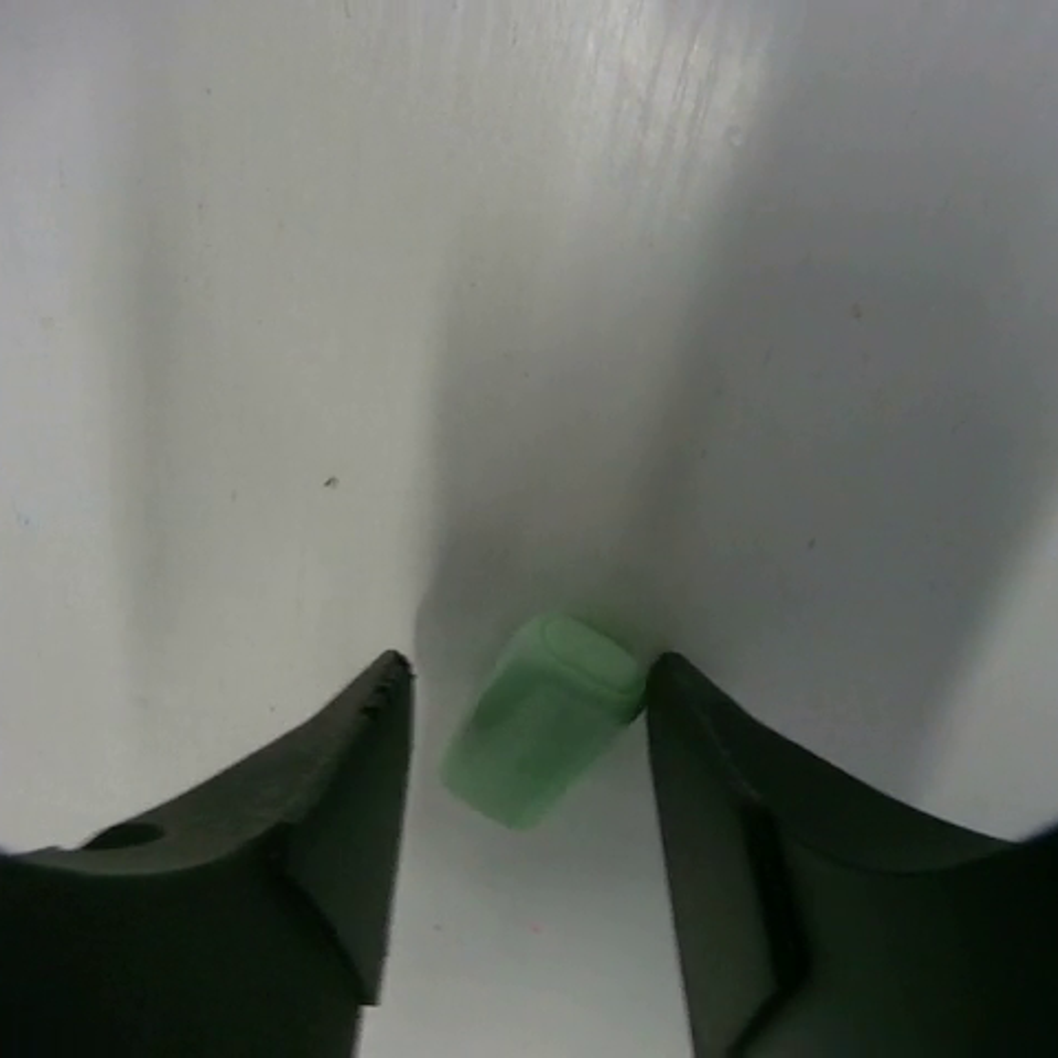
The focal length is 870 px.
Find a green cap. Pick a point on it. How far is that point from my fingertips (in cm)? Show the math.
Where the fingertips would meet: pixel (530, 671), depth ≈ 14.9 cm
Green cap: pixel (536, 717), depth ≈ 14.3 cm
Forward = object depth − fingertip depth = 14.3 − 14.9 = -0.6 cm
Right of the fingertips ≈ 0.1 cm
Down from the fingertips ≈ 0.7 cm
Straight-line distance = √(forward² + right² + down²) = √((-0.6)² + 0.1² + 0.7²) = 0.9 cm
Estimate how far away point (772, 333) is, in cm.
11.7
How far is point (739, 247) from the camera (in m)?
0.113
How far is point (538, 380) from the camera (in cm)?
12.9
